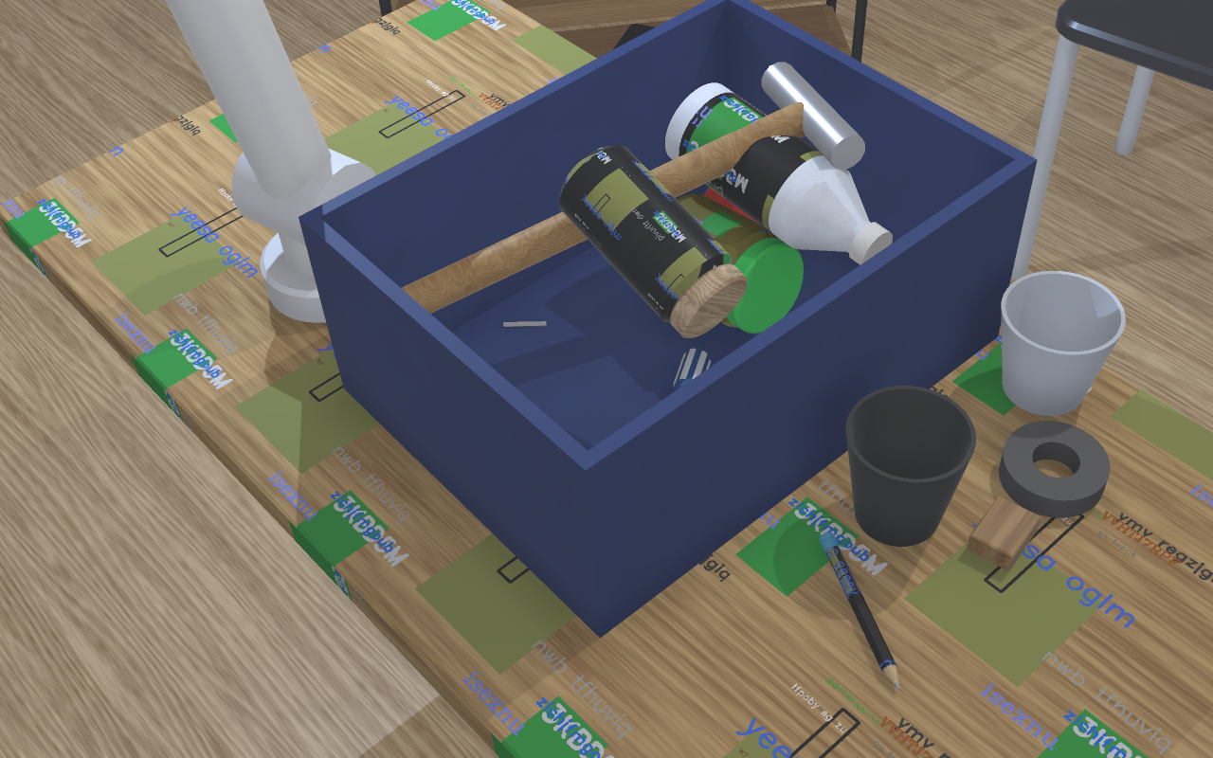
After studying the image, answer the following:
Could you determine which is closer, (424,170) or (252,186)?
(424,170)

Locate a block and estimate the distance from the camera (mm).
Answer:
(1004, 532), 939 mm

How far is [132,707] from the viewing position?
5.717 ft

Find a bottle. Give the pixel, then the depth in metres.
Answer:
(778,179), 0.991 metres

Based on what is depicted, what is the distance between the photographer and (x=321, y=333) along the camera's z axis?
44.15 inches

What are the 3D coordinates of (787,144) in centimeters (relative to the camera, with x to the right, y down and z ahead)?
(12.7, -16.5, 100.3)

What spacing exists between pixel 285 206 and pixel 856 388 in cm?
43.8

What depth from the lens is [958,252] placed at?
95.9 cm

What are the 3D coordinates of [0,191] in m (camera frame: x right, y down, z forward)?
(-1.044, -0.323, 2.450)

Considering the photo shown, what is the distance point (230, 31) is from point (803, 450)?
46.9 centimetres

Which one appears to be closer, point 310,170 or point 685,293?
point 685,293

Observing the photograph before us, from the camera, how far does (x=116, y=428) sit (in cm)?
206.0

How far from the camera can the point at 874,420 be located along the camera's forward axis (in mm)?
951

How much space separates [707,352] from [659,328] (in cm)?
5.9

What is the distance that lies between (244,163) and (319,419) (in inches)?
7.94

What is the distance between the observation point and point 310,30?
275.1 centimetres

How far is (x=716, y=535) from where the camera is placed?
3.114 ft

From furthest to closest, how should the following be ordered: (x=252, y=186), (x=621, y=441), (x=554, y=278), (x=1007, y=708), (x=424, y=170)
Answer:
(x=554, y=278) → (x=252, y=186) → (x=424, y=170) → (x=1007, y=708) → (x=621, y=441)

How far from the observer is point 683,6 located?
2.246m
